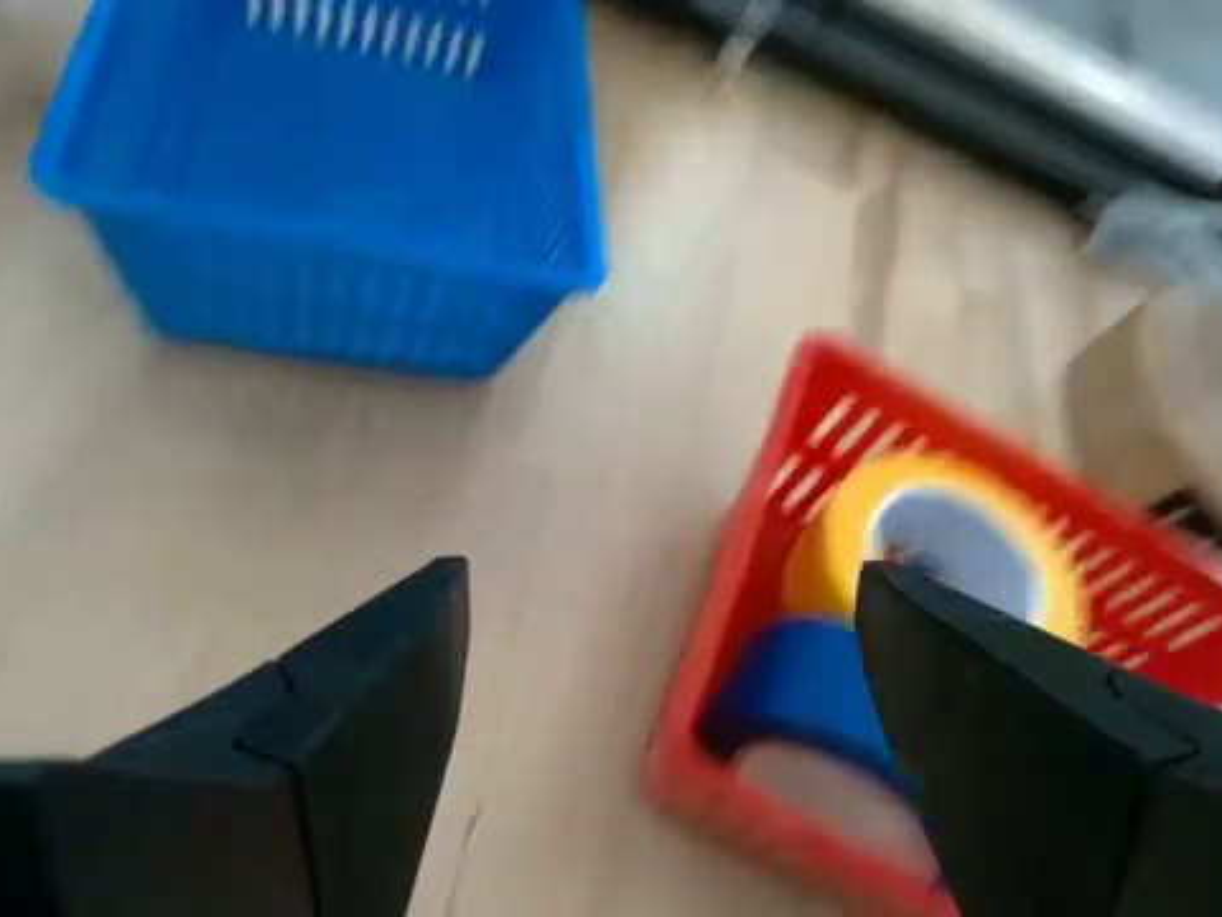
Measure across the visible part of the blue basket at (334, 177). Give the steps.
Physical size ≈ 11.2 cm
Edge pixels: (39, 188), (599, 188)
Size in pixels = 599 − 39 = 560 px
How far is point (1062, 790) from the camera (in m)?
0.067
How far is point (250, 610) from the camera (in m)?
0.176
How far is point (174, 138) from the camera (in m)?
0.220
